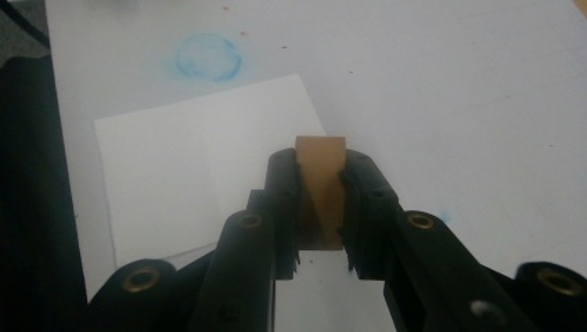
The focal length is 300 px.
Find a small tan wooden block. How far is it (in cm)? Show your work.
Position in the image: (320, 151)
Opposite edges: (321, 137), (321, 249)
Apparent size = 249 - 137 = 112 px
Physical size ≈ 3.5 cm
Depth = focal length × physical size / apparent size = 300 × 3.5 / 112 = 9.4 cm
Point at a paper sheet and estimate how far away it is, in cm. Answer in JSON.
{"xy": [186, 150], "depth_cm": 20.2}
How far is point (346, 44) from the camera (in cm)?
25.6
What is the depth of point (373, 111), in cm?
23.6
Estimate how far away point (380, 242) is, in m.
0.077
